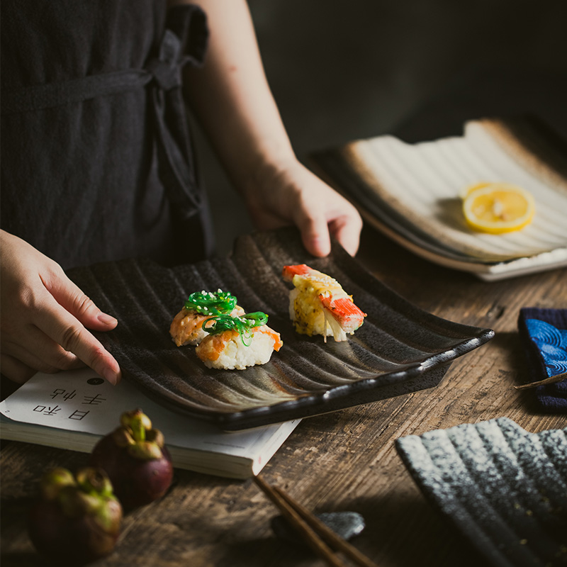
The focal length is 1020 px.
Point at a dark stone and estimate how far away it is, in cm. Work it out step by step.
Location: (329, 519)
Edge pixels: (272, 529), (363, 521)
Size in the image = √((363 - 272)² + (529 - 521)²) = 91 px
True size ≈ 4.9 cm
Depth = focal length · true size / size in the image = 1020 · 4.9 / 91 = 54.9 cm
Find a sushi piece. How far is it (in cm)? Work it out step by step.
Location: (320, 304)
Edge pixels: (283, 268), (352, 334)
Size in the image = √((352 - 283)² + (334 - 268)²) = 95 px
True size ≈ 6.5 cm
Depth = focal length · true size / size in the image = 1020 · 6.5 / 95 = 69.8 cm
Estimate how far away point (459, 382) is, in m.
0.675
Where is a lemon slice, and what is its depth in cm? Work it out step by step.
Location: (497, 208)
Edge pixels: (463, 205), (534, 209)
Size in the image = √((534 - 463)² + (209 - 205)²) = 71 px
True size ≈ 6.3 cm
Depth = focal length · true size / size in the image = 1020 · 6.3 / 71 = 90.5 cm
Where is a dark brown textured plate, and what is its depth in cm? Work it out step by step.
Location: (299, 362)
Edge pixels: (69, 274), (483, 342)
Size in the image = √((483 - 69)² + (342 - 274)²) = 420 px
True size ≈ 27.9 cm
Depth = focal length · true size / size in the image = 1020 · 27.9 / 420 = 67.8 cm
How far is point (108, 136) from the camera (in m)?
0.819
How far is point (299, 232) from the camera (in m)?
0.828
